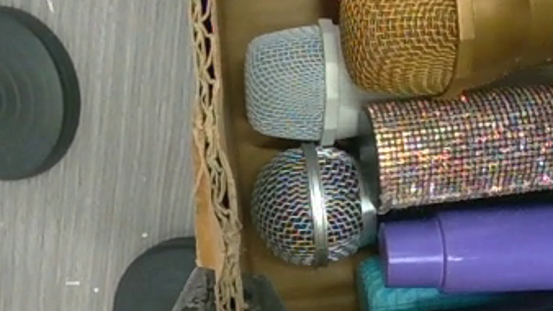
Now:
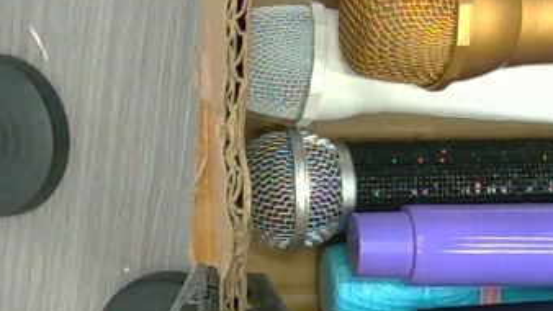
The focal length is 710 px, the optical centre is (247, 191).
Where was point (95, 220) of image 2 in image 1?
[110, 183]
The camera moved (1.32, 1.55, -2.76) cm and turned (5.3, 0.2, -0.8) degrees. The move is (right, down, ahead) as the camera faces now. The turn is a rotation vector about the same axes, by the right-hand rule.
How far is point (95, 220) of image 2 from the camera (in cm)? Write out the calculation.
Match in image 1: (110, 183)
Lens distortion: small
Without the rotation = (110, 183) rotated by (-5.3, -0.2, 0.8) degrees = (107, 247)
Disparity in y = 247 - 220 = 27 px
Pixels from centre = 247 - 191 = 56 px
Depth = (focal length * move down - pixels from centre * move ahead) / disparity = (710 * 1.55 - 56 * (-2.76)) / 27 = (1100.5 - (-154.56)) / 27 = 1255.06 / 27 = 46.5 cm
